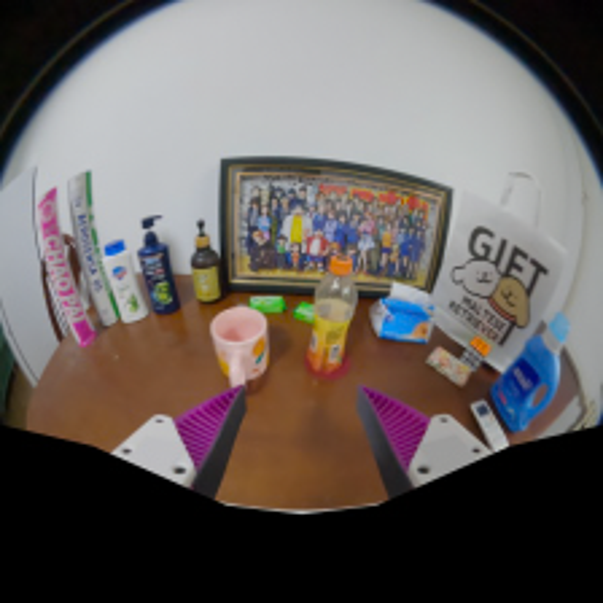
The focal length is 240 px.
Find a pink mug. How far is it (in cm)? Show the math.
Position in the image: (246, 329)
Opposite edges: (232, 308), (252, 378)
Size in the image = √((252 - 232)² + (378 - 308)²) = 73 px
Actual size ≈ 12.8 cm
Depth = focal length · actual size / size in the image = 240 · 12.8 / 73 = 42.1 cm
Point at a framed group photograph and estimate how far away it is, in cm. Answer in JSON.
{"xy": [284, 222], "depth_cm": 56.1}
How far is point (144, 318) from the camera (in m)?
0.494
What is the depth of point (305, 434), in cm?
31.3
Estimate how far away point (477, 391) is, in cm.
36.6
